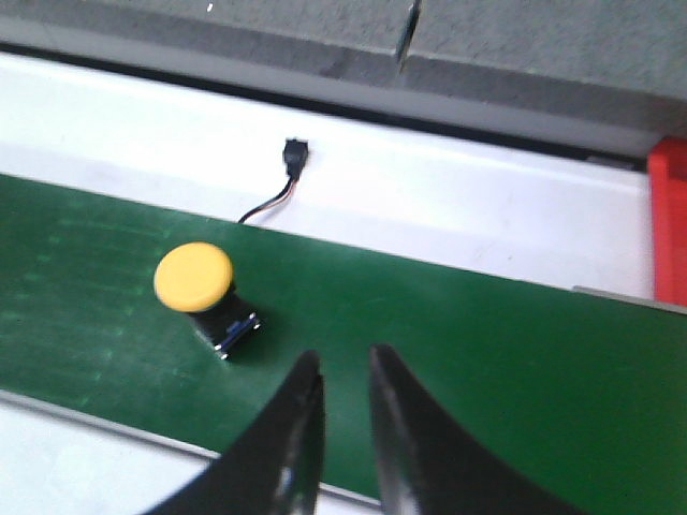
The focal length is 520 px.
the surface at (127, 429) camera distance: 29.9 centimetres.
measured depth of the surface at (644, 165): 46.1 centimetres.
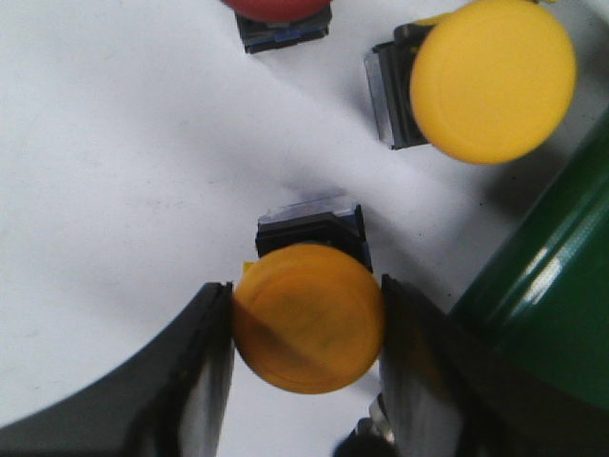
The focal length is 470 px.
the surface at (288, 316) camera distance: 10.8 centimetres.
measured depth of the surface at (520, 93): 11.1 centimetres.
